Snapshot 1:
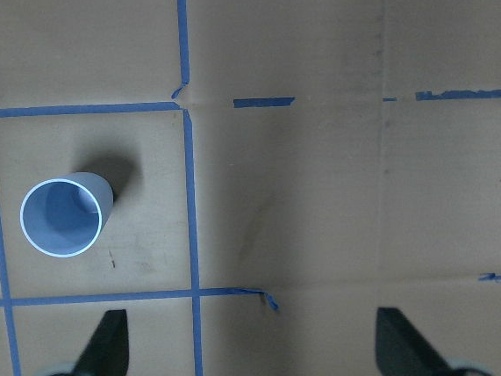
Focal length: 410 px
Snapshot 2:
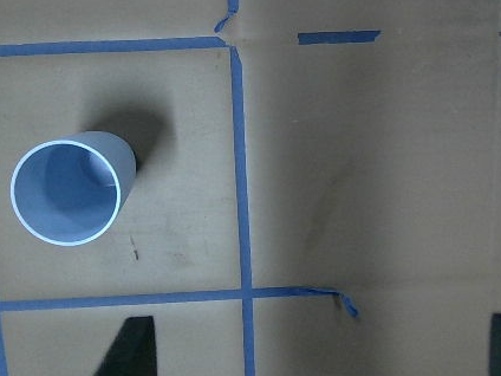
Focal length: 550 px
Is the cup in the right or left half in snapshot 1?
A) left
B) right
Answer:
A
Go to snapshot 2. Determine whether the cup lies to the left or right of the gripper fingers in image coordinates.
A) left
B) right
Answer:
A
